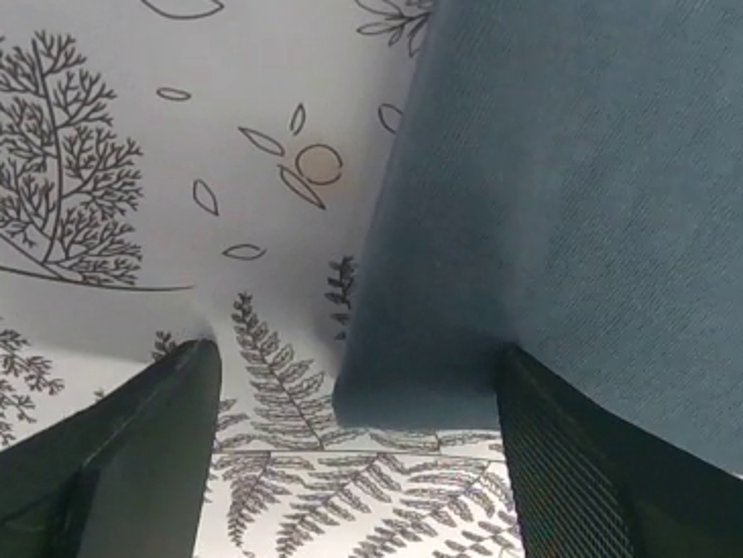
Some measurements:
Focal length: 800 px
| left/right shift for the blue cloth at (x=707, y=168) | Right: 6cm |
| fingers to the blue cloth forward along the approach axis | 1cm |
